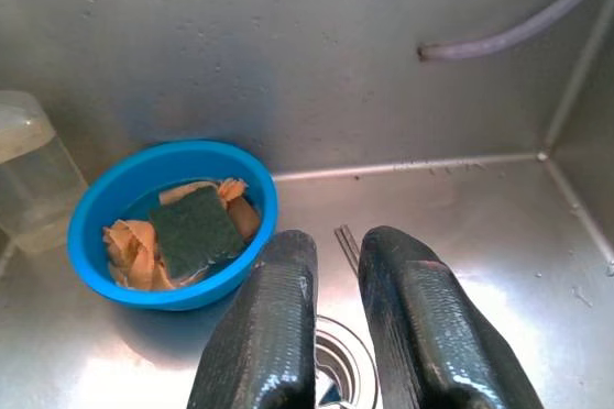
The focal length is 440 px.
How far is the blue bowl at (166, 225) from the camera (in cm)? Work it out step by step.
Actual span ≈ 16.4 cm
Edge pixels: (69, 225), (275, 225)
Span in the image = 275 − 69 = 206 px
Distance = focal length × actual span ÷ span in the image = 440 × 16.4 ÷ 206 = 35.0 cm
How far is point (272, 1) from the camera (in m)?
0.310
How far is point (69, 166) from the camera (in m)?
0.373
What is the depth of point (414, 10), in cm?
32.2
